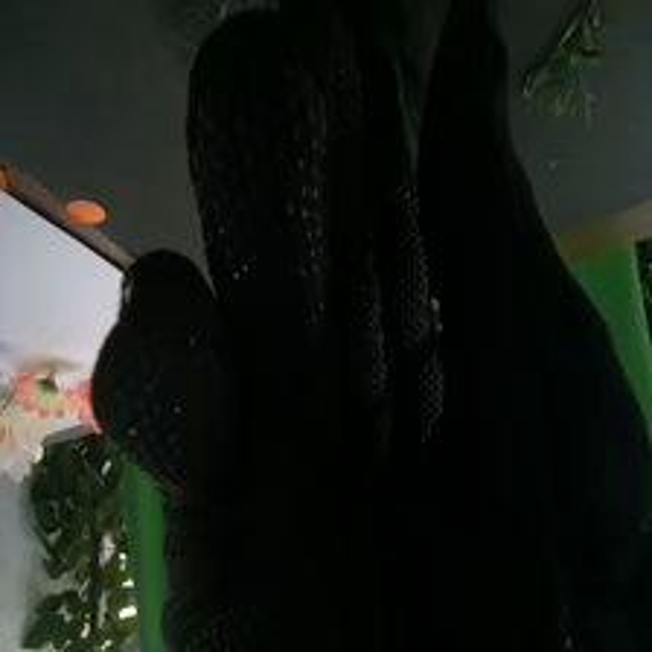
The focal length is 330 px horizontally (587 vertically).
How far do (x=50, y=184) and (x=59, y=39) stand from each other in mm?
47

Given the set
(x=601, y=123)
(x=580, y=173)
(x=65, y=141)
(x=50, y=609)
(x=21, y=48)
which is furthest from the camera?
(x=50, y=609)

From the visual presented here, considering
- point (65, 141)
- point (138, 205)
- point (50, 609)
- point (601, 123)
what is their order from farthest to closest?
1. point (50, 609)
2. point (601, 123)
3. point (138, 205)
4. point (65, 141)

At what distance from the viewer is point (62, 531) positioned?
2567 millimetres

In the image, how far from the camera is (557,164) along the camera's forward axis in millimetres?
211

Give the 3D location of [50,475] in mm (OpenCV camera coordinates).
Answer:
(-2186, 672, 2561)

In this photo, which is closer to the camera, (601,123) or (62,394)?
(601,123)

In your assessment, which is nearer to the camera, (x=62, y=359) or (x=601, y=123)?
(x=601, y=123)

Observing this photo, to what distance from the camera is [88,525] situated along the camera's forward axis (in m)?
2.667

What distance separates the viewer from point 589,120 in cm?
18.1

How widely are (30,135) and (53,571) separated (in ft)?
10.997

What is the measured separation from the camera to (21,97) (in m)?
0.093

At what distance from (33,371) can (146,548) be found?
1253 mm

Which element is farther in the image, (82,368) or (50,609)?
(50,609)

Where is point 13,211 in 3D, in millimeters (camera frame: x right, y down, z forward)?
(-118, -24, 122)

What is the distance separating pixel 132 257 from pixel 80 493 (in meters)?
3.246

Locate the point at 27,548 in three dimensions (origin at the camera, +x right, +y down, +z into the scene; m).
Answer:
(-2.205, 0.925, 2.390)

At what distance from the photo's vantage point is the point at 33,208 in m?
0.124

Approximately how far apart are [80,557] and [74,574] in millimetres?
77

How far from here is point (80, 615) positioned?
101.49 inches

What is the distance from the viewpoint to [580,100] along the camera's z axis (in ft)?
0.537

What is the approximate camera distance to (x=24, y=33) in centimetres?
8.2
